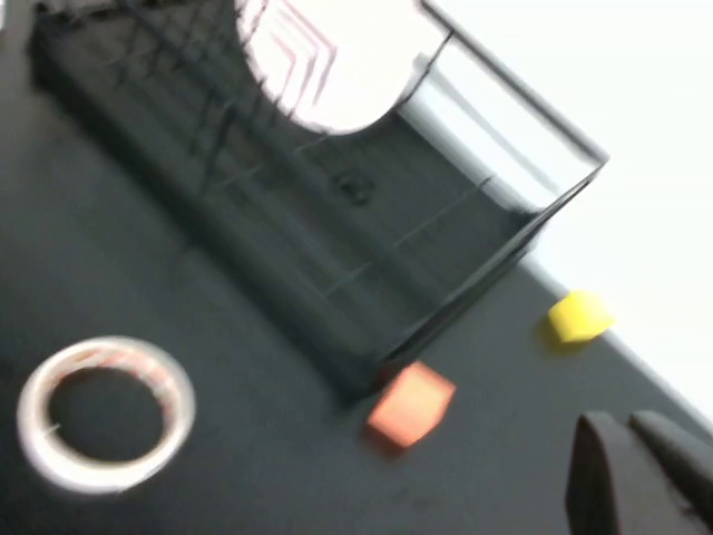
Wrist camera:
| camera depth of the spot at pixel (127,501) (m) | 0.402 |
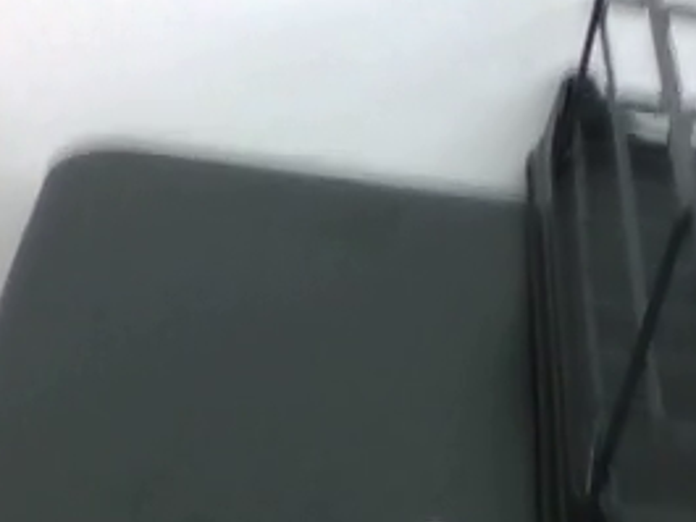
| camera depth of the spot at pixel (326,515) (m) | 0.545 |
